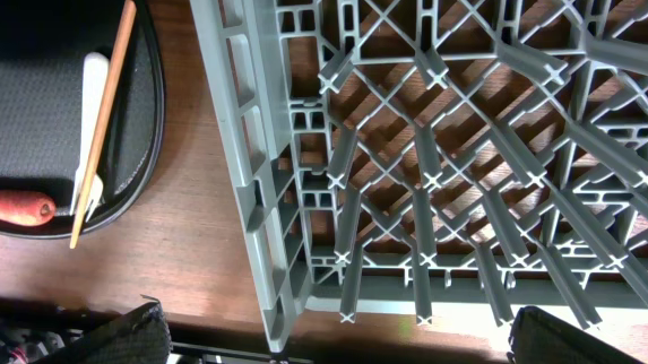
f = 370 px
In image space from the wrist cam, does the gripper go up or down toward the shallow black tray near 51,24?
The answer is up.

Is the shallow black tray near 51,24 leftward or rightward of the gripper?
Looks like left.

From the fingertips, how far forward (along the gripper axis) is the shallow black tray near 51,24? Roughly is fine.
9 in ahead.

